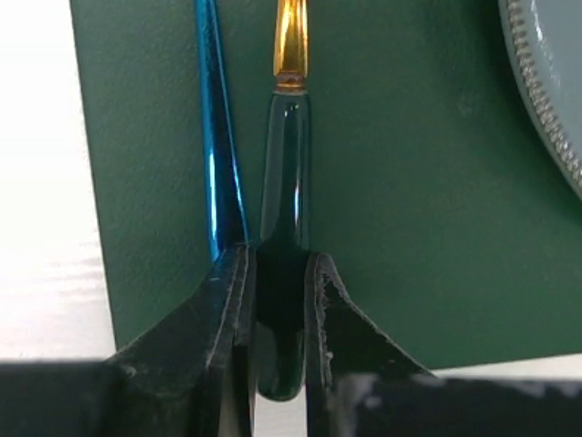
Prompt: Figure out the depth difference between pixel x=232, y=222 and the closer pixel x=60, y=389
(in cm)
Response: about 13.6 centimeters

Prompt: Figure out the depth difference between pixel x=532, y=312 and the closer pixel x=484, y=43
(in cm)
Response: about 2.8 centimeters

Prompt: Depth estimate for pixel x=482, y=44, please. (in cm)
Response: about 16.3 centimeters

